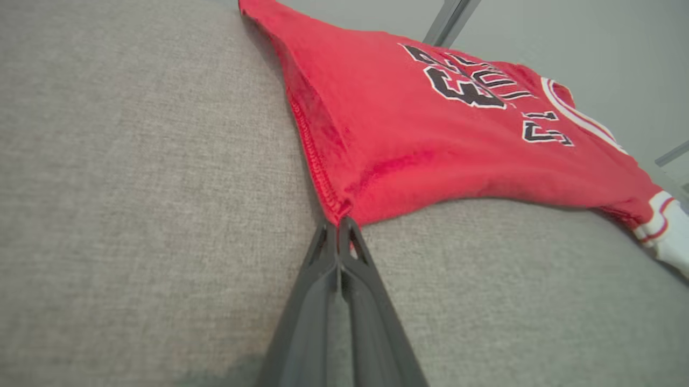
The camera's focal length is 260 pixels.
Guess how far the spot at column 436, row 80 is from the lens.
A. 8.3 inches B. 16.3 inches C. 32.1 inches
A

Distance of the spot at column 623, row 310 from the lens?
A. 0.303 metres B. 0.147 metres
B

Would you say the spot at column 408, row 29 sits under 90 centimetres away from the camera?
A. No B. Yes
B

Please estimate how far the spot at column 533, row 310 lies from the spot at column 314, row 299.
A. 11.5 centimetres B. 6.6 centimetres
A

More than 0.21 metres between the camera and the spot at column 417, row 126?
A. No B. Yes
A

